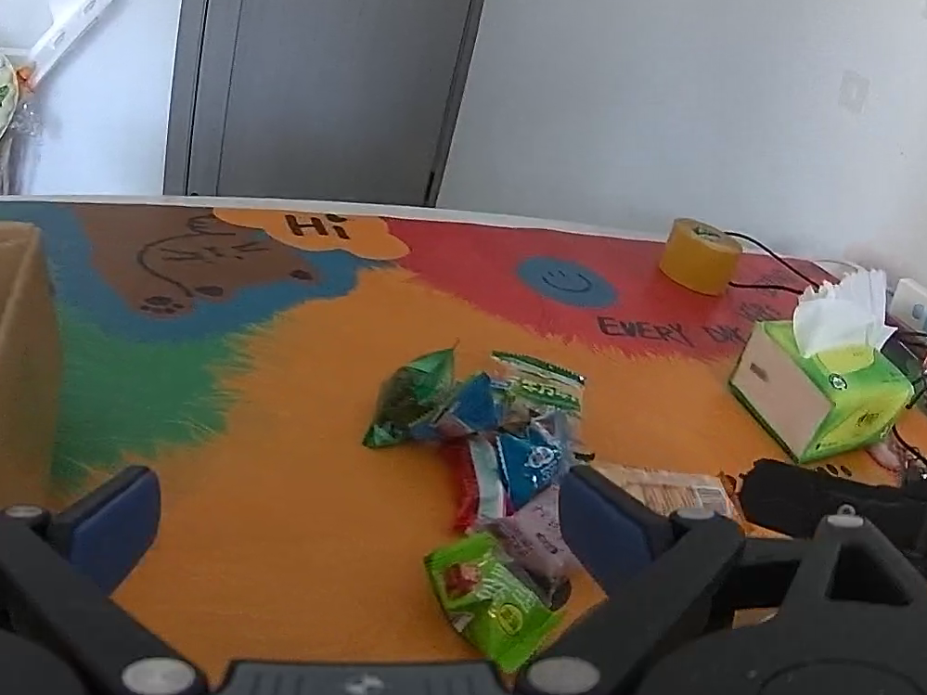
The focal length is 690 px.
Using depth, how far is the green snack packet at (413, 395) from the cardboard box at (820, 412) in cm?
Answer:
29.0 centimetres
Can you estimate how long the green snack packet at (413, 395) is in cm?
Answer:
6.3 centimetres
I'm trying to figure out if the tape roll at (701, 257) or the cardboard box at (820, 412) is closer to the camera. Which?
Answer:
the cardboard box
